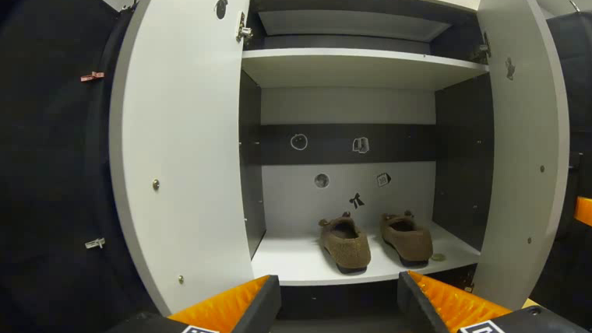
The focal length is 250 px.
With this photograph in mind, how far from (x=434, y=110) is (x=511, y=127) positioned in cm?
36.4

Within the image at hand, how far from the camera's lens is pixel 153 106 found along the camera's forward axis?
0.170 meters

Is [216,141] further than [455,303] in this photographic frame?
Yes

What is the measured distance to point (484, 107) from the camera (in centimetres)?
38.4

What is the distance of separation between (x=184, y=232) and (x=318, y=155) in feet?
1.638

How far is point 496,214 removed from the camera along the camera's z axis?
34.1 cm

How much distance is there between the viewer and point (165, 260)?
6.88 inches

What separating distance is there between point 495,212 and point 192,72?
1.752ft

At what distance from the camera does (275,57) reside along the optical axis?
0.395 meters

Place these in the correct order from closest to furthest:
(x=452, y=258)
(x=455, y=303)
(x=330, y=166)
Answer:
(x=455, y=303) < (x=452, y=258) < (x=330, y=166)

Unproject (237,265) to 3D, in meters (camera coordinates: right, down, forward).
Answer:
(-0.096, 0.175, 0.357)

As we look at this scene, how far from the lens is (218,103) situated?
312 millimetres

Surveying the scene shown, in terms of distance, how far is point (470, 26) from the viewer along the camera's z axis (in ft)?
1.170

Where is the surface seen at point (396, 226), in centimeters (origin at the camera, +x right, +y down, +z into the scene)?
(22.6, 15.8, 52.1)

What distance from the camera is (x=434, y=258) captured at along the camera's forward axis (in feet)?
1.402

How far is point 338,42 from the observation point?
0.624 m

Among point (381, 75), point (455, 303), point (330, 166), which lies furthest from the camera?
point (330, 166)

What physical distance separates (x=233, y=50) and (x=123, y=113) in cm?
26.6

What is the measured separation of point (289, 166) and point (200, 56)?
18.48 inches

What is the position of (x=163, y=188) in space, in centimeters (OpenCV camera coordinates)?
(-11.2, 2.1, 18.9)

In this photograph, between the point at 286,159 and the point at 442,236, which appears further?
the point at 286,159

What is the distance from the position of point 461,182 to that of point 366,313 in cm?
43.8

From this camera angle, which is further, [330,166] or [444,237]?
[330,166]
